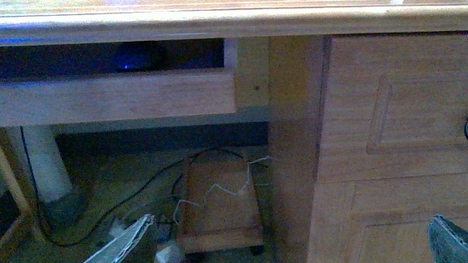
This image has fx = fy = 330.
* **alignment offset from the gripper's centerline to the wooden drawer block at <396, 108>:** 16 cm to the right, 9 cm down
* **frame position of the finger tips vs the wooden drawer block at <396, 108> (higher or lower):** lower
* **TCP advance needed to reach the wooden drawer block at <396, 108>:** 31 cm
